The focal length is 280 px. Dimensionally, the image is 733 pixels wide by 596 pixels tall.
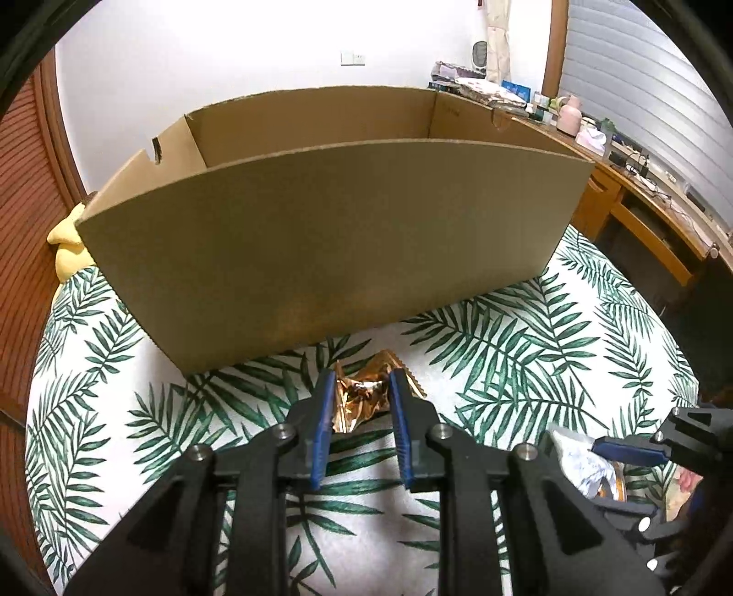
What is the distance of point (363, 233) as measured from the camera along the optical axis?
0.120m

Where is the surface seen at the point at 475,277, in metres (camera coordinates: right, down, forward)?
(0.077, -0.019, 0.185)

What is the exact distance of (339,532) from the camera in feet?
0.344

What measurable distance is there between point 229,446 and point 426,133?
0.387 metres

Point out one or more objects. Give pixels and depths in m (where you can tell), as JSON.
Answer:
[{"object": "green palm-leaf print cloth", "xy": [527, 358], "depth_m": 0.174}, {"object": "yellow cushion", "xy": [69, 248]}, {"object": "open brown cardboard box", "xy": [321, 239], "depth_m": 0.114}, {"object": "wooden sideboard", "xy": [642, 206]}, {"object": "crinkled gold foil wrapper", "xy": [362, 399], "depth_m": 0.123}, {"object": "switch plate", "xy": [357, 57]}]

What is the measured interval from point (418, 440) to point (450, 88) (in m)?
2.103

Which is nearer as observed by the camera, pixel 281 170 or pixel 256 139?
pixel 281 170

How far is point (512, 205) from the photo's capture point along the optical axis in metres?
0.139

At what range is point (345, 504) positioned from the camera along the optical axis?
0.115m

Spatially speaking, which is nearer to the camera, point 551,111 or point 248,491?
point 248,491

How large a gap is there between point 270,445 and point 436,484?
0.048 metres

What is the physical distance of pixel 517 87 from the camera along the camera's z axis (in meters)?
1.207

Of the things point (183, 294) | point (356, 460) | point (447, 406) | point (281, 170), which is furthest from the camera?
point (447, 406)

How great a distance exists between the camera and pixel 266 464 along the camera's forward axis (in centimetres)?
6.4

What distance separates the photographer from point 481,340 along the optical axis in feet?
0.594

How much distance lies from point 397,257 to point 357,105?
23.8 cm

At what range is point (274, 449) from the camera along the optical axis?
0.230ft

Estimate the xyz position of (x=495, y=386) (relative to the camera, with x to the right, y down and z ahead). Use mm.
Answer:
(83, 52, 160)
